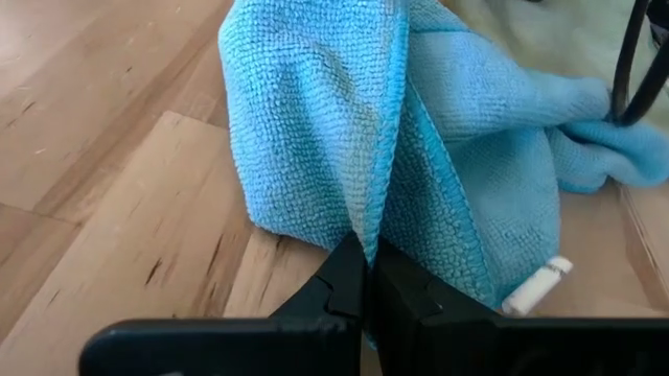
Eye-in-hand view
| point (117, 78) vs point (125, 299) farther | Point (117, 78) |
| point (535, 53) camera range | 20.9 centimetres |
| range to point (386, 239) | 10.0 centimetres |
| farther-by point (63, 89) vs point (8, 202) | 2.5 centimetres |
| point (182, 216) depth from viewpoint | 10.5 centimetres |
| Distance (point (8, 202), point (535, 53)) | 26.0 centimetres |
